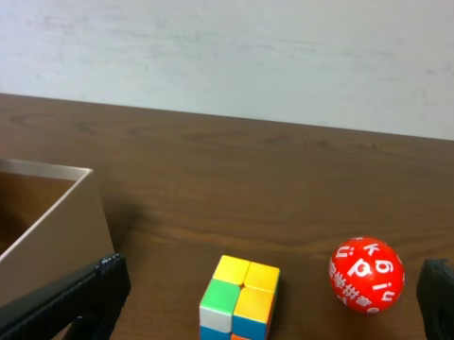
gripper tip distance to the colour cube at (236, 305): 5.3 inches
the red lettered ball at (367, 275) depth estimate: 9.5 inches
sideways alignment to the red lettered ball at (367, 275): 3.0 inches to the right
